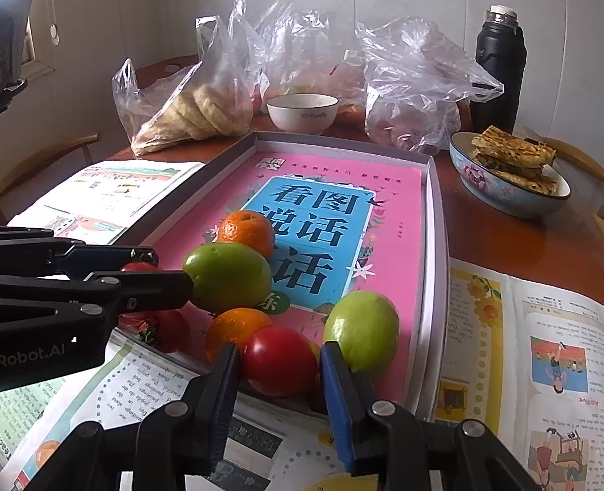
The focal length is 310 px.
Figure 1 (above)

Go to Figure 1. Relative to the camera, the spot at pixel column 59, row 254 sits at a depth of 0.12 m.
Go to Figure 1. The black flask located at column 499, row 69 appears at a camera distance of 0.40 m.
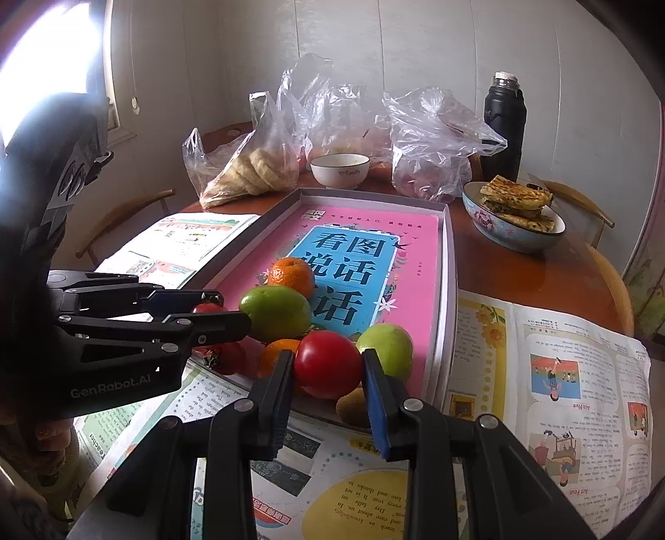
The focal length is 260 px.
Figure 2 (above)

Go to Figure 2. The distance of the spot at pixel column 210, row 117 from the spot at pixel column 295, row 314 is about 1.39 m.
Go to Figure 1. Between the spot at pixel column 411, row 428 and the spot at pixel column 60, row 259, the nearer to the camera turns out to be the spot at pixel column 411, row 428.
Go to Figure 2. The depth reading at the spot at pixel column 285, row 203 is 0.35 m.
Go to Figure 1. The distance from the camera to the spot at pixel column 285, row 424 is 0.14 m.
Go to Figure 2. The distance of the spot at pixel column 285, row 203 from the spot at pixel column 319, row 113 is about 0.23 m.
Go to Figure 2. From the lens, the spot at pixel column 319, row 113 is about 0.41 m away.
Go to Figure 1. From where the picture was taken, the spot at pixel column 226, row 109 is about 0.45 m away.
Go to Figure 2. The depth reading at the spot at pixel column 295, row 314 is 0.18 m.
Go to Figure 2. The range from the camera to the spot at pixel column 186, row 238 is 0.38 m.
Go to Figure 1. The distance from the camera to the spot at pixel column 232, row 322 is 0.14 m.
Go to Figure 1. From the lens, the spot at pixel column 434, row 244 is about 0.22 m away.
